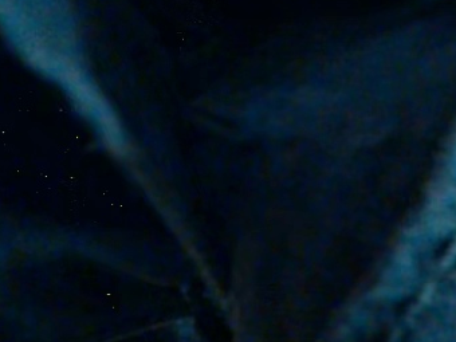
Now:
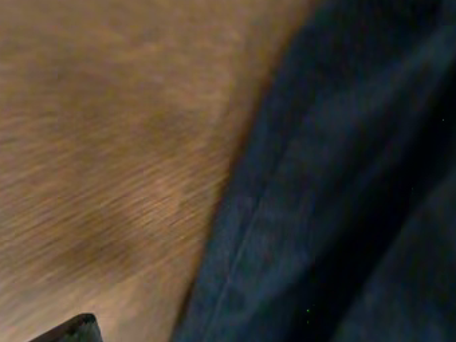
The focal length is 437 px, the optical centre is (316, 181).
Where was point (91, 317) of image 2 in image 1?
on the gripper
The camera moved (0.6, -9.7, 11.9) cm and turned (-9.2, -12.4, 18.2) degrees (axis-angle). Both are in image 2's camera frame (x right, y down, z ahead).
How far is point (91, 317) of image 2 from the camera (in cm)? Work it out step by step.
Same point in image 1: it moves with the camera, so can't triangulate
Depth ≈ 9.2 cm
